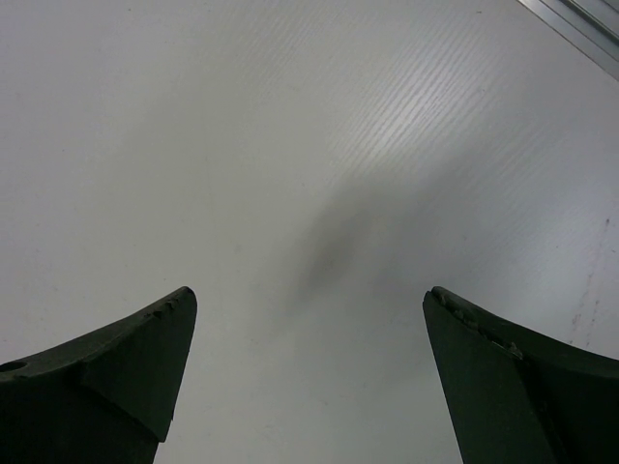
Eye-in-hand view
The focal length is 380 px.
**When you look at this picture and think about how far things are from the camera, which would you say is nearer, pixel x=125, y=287 or pixel x=511, y=248?**
Pixel x=511, y=248.

**When you look at this picture and think about how far things are from the camera, which would you say is nearer, pixel x=89, y=372 or pixel x=9, y=123?**
Pixel x=89, y=372.

**When you look at this picture and think about how far things are from the camera, which would you say is nearer, pixel x=470, y=369 or pixel x=266, y=369?**
Pixel x=470, y=369.

**How far from the camera would you say pixel x=223, y=388 is?**
0.342 m.

**Based on this photo, what's the distance between pixel x=223, y=388 and pixel x=125, y=287?**
0.128 m.

**Pixel x=9, y=123 to pixel x=470, y=369, how far?**
0.417 m.

**Please estimate how far pixel x=89, y=372 lies from pixel x=266, y=369.**
0.263 m.

